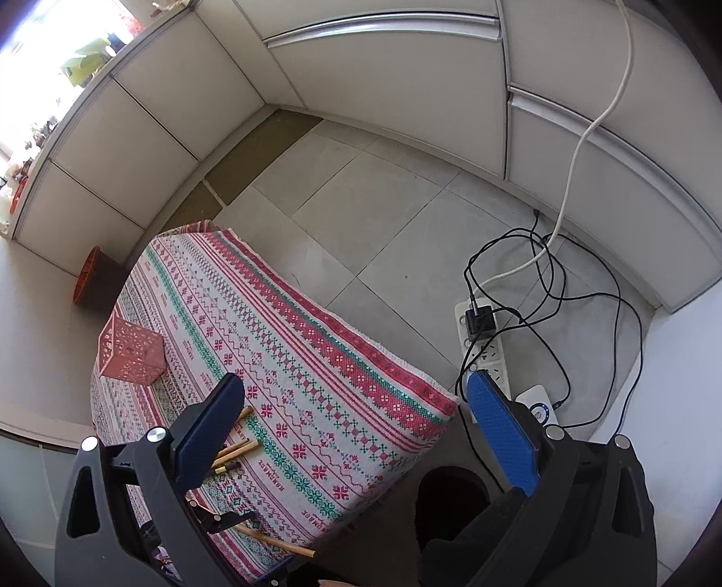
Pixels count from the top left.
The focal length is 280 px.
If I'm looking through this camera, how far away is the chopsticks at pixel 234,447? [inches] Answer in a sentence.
The distance from the camera to the chopsticks at pixel 234,447 is 10.4 in.
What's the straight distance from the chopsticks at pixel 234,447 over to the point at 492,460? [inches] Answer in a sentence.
The point at 492,460 lies at a distance from the chopsticks at pixel 234,447 of about 15.8 in.
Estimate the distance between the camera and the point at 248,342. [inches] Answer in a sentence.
The point at 248,342 has a depth from the camera of 12.2 in.
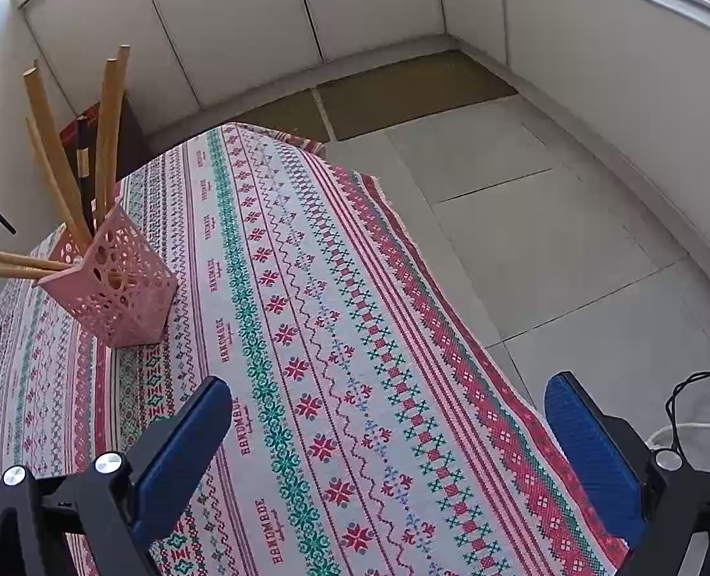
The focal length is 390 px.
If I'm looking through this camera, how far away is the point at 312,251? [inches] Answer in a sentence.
The distance from the camera to the point at 312,251 is 12.4 in.
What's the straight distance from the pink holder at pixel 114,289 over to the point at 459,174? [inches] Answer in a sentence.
The point at 459,174 lies at a distance from the pink holder at pixel 114,289 of about 25.6 in.
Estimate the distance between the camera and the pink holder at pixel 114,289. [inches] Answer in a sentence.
The pink holder at pixel 114,289 has a depth from the camera of 10.1 in.
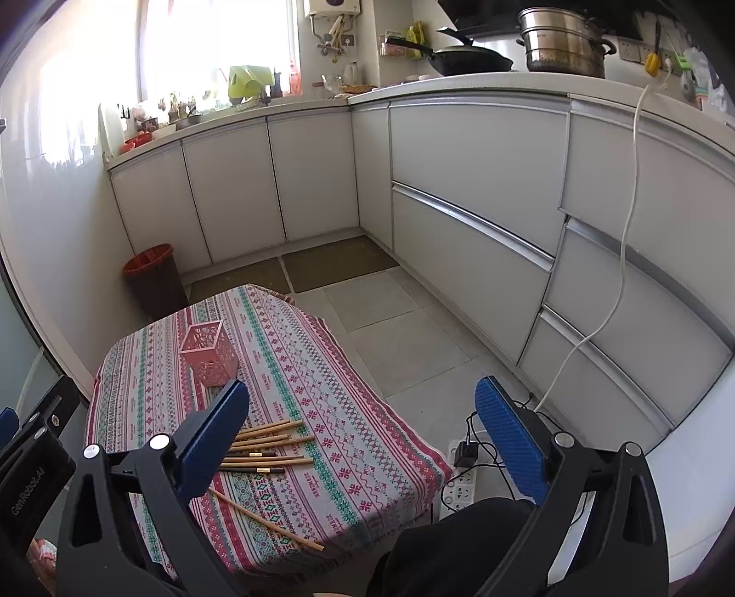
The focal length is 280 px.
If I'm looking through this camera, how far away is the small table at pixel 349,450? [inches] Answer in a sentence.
The distance from the camera to the small table at pixel 349,450 is 14.9 in.
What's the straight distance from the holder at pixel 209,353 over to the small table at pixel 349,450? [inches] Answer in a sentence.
The small table at pixel 349,450 lies at a distance from the holder at pixel 209,353 of about 11.0 in.
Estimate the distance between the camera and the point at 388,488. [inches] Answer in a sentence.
The point at 388,488 has a depth from the camera of 12.8 in.
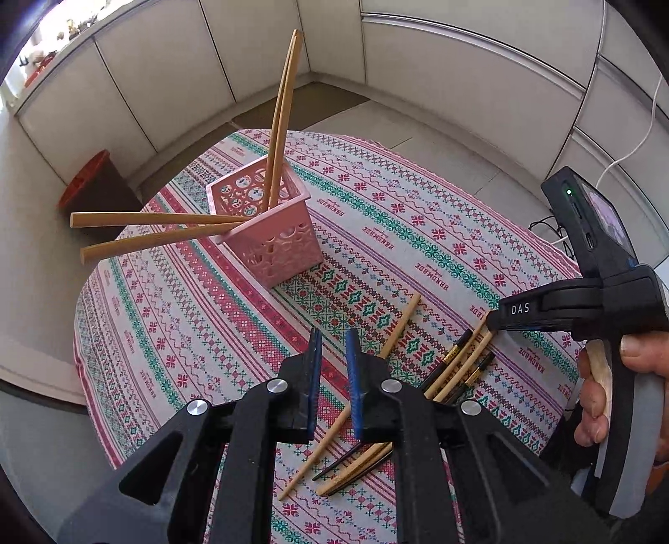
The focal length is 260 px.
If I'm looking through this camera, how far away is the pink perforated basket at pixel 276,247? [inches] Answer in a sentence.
The distance from the camera to the pink perforated basket at pixel 276,247 is 8.7 in.
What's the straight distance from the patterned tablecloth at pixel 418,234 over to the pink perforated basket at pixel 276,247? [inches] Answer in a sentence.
The pink perforated basket at pixel 276,247 lies at a distance from the patterned tablecloth at pixel 418,234 of about 6.2 in.
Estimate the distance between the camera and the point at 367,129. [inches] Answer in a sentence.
The point at 367,129 has a depth from the camera of 31.8 in.
